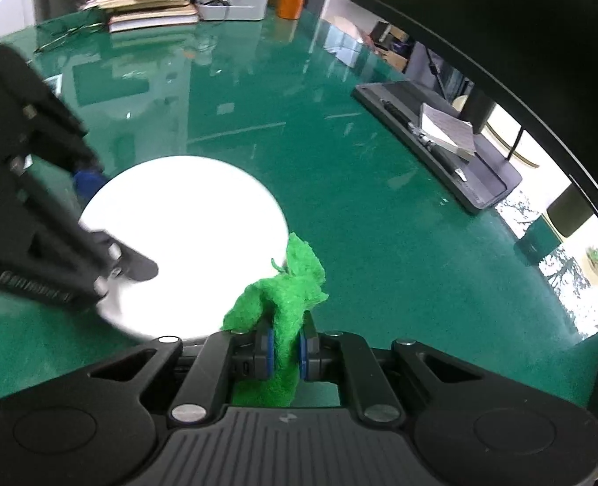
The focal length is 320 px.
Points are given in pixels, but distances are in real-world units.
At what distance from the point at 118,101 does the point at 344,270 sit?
11.21 inches

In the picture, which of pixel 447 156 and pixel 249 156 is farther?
pixel 447 156

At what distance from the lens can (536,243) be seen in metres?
0.337

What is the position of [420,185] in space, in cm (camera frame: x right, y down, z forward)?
(12.7, -5.9, 32.4)

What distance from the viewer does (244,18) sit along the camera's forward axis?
482mm

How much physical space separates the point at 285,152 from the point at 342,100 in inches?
5.64

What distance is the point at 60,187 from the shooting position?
0.700ft

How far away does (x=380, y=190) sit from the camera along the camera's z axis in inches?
11.87

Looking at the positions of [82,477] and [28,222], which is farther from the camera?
[28,222]

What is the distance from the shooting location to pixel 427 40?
12.46 inches

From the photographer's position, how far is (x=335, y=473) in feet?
0.134

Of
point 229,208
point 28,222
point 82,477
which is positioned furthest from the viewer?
point 229,208

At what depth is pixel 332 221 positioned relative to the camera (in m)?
0.264

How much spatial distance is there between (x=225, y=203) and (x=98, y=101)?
0.237 meters

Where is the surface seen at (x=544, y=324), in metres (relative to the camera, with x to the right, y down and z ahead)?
(0.257, 0.085, 0.266)

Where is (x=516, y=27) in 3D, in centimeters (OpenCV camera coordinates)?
(22.0, -21.2, 22.0)

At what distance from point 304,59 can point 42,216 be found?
1.432ft

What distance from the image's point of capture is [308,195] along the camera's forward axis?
27.3cm

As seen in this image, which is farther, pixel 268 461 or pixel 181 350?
pixel 181 350

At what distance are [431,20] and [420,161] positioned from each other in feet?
0.573

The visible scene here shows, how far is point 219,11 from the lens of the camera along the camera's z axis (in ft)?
1.473

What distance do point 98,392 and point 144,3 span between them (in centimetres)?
55.7

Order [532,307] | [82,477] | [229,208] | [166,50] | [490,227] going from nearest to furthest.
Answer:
[82,477]
[229,208]
[532,307]
[490,227]
[166,50]
